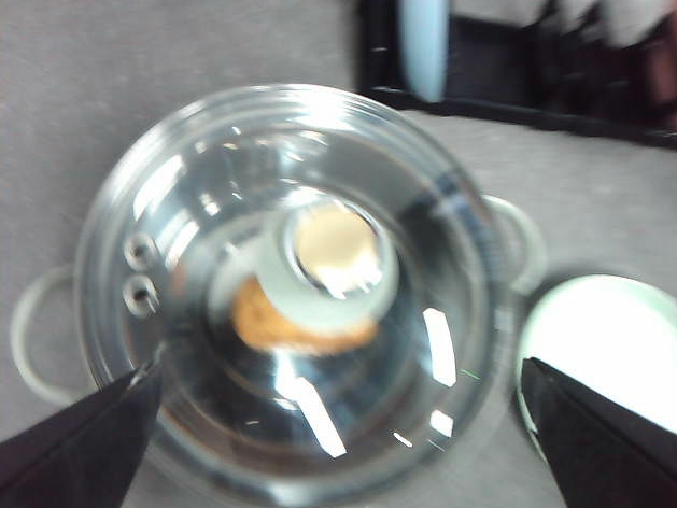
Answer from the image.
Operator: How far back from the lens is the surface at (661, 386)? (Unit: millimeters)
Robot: Approximately 439 millimeters
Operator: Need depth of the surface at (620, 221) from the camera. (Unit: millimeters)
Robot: Approximately 493 millimeters
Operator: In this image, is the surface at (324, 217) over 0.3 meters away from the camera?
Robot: No
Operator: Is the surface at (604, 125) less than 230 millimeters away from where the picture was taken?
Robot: No
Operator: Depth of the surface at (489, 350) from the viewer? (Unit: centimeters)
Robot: Approximately 28.7 centimeters
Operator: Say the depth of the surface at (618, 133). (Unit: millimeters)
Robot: Approximately 515 millimeters
